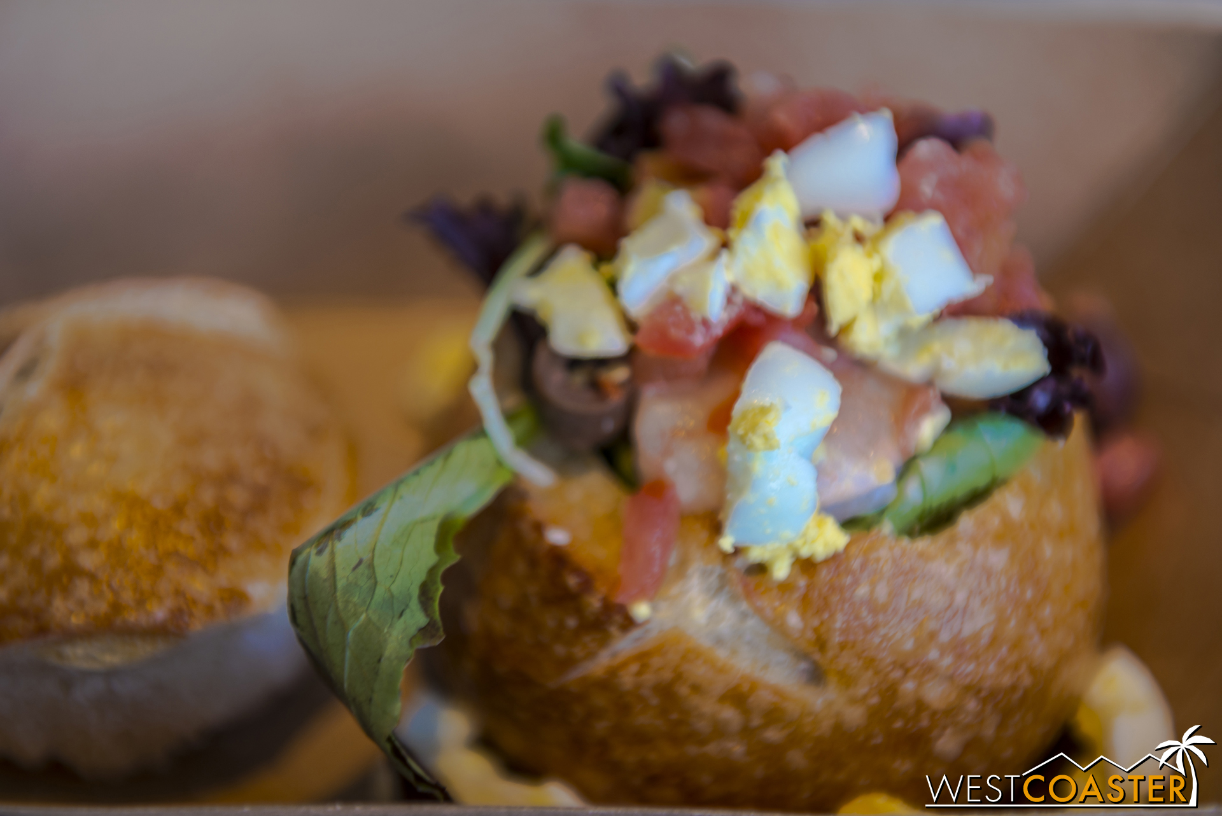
**Say which is nearer to the lens: the shredded lettuce at 485,358 or the curly red lettuce at 659,100.**
The shredded lettuce

**Tell me whether the bread crust at 785,648 is closer to the camera than pixel 1183,189.**
Yes

**I want to know how far the green lettuce leaf at 391,584 is from the camera.**
Approximately 15.5 cm

**the chopped hard-boiled egg at 779,462 further than 30 cm from cam**
No

**Is pixel 1179,61 nearer to the point the photo was taken from than pixel 797,637?**
No

**Estimate depth: the diced tomato at 964,196.**
Approximately 16.6 cm

